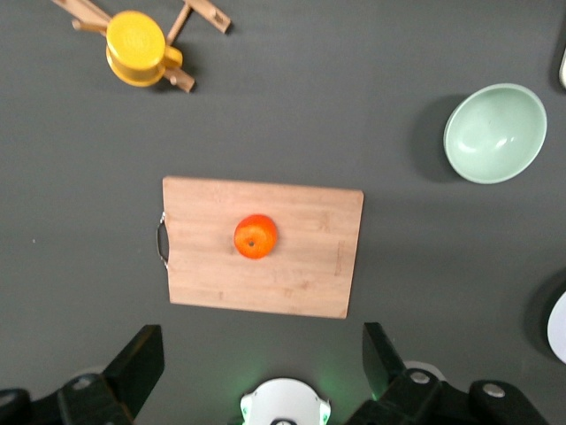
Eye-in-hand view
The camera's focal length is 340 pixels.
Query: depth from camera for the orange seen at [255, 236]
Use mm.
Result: About 522 millimeters.
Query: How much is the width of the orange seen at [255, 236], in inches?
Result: About 2.7 inches.
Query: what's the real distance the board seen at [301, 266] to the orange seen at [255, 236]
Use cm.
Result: About 11.8 centimeters.
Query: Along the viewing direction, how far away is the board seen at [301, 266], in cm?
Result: About 59.6 centimeters.
